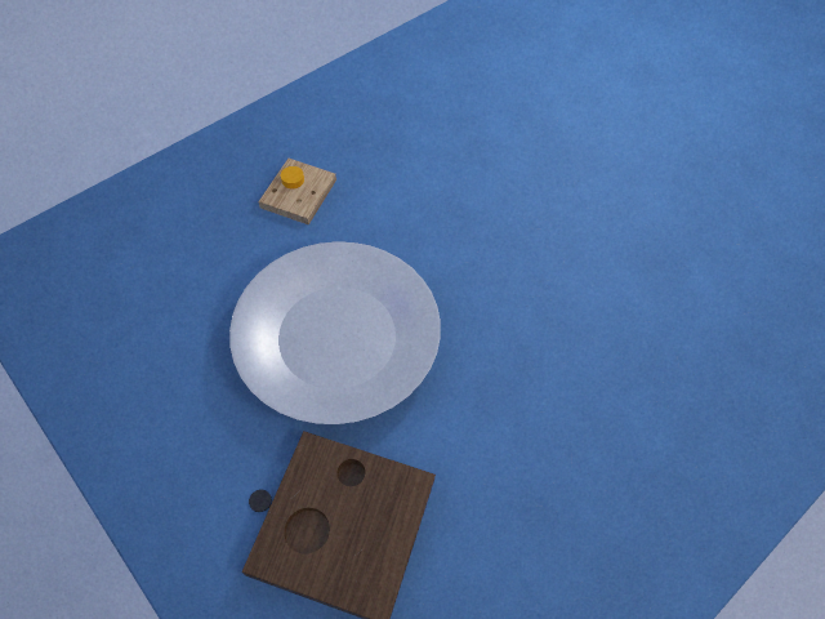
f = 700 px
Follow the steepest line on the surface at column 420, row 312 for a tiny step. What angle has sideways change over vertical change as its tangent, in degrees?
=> 61
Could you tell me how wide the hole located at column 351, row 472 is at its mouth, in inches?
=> 1.0
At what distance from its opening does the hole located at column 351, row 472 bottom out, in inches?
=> 0.5
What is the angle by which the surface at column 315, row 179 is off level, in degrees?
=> 0
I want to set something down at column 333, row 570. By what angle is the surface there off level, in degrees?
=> 0
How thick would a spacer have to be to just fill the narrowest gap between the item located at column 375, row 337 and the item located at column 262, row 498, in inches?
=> 2.7
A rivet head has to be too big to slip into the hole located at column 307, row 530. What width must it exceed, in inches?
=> 1.5
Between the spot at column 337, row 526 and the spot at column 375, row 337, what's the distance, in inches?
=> 7.7
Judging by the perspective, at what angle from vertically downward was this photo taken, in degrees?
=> 31
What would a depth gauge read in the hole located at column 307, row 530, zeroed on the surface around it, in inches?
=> 0.4
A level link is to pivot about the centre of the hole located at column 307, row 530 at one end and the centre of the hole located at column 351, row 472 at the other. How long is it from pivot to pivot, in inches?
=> 2.4
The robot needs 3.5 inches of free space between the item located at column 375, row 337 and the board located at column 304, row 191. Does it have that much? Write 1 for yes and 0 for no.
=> 0
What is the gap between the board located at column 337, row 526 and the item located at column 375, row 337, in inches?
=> 0.4
